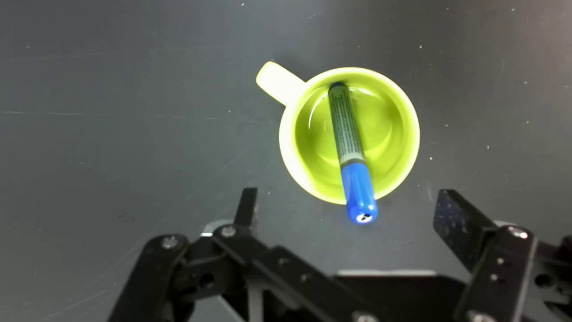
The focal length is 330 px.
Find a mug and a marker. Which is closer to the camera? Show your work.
Mug: at (384, 111), depth ≈ 27.7 cm
Marker: at (360, 204), depth ≈ 18.8 cm
Compare the depths: 18.8 < 27.7
Closer to the camera: marker
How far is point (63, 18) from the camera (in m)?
0.327
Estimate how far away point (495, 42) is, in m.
0.261
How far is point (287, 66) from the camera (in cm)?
29.6
